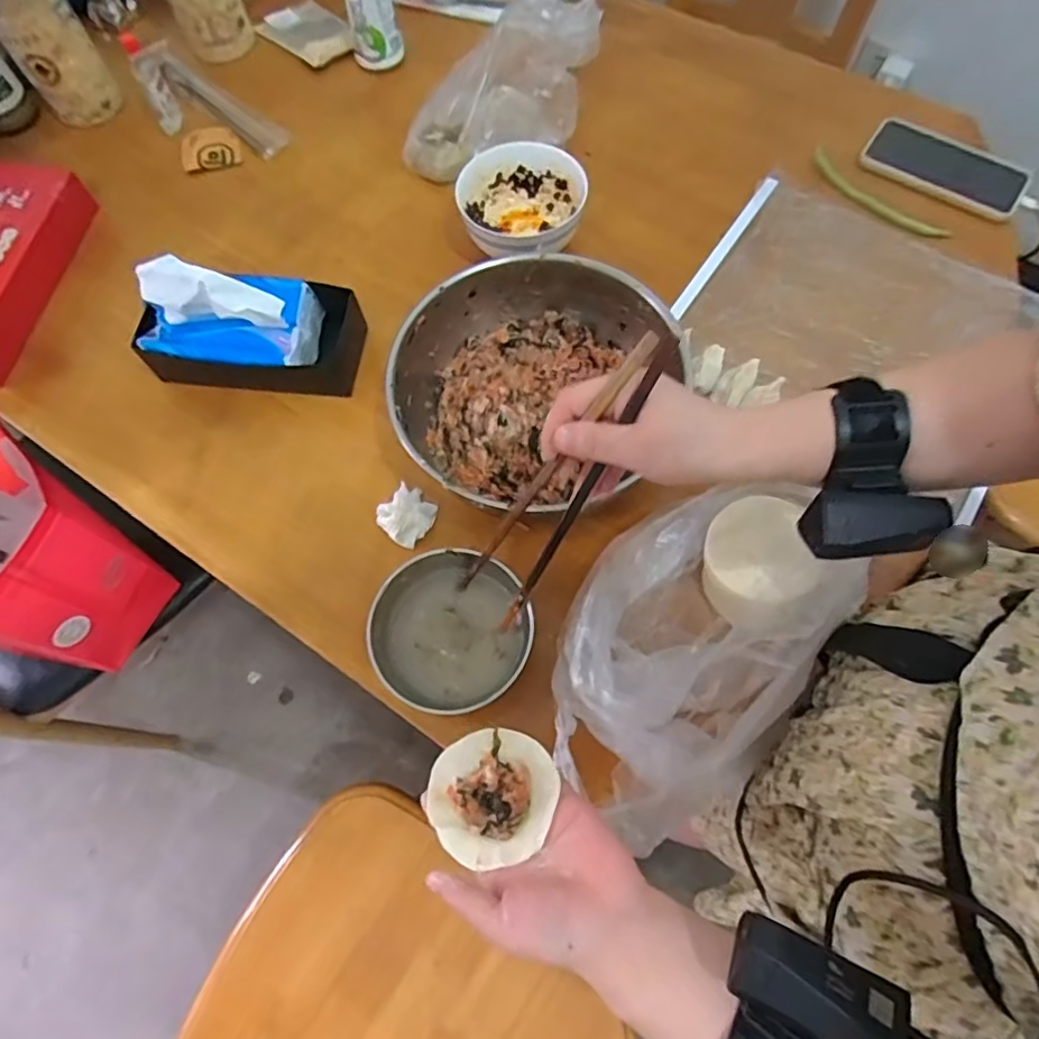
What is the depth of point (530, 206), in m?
0.601
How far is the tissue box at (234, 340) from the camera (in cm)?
56.6
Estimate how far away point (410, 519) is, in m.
0.516
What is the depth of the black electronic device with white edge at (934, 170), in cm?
68.9
